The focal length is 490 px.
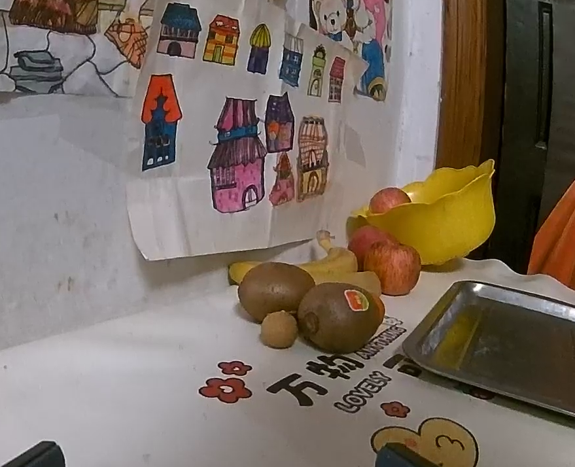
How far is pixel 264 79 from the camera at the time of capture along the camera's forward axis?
0.488 meters

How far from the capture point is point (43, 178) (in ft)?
1.006

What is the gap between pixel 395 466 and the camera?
125 mm

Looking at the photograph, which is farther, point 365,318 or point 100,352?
point 365,318

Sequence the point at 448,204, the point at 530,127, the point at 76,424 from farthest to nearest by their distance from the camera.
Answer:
the point at 530,127
the point at 448,204
the point at 76,424

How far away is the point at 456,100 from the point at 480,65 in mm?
80

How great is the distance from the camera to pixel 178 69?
39.5cm

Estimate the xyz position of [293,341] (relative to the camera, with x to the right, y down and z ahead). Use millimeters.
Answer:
(5, 81, 362)

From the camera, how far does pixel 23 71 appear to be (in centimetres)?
27.8

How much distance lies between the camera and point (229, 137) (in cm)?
46.3

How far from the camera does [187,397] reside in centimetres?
27.2

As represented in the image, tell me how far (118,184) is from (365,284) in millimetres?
254

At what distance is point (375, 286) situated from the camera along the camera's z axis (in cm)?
49.5

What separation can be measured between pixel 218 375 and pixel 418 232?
0.398 metres

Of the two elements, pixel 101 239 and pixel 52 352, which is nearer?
pixel 52 352

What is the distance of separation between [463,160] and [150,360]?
2.215 ft

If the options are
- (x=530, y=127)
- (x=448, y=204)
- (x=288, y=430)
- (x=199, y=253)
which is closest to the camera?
(x=288, y=430)

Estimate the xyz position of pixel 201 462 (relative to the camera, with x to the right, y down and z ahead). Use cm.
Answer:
(-4.0, 11.0, 21.4)

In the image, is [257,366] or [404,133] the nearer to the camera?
[257,366]

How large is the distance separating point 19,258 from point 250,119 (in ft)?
0.879

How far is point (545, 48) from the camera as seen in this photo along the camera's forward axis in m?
0.904

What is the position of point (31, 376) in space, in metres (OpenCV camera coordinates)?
(-0.159, 0.085, 0.264)

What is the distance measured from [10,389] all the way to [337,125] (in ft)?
1.698
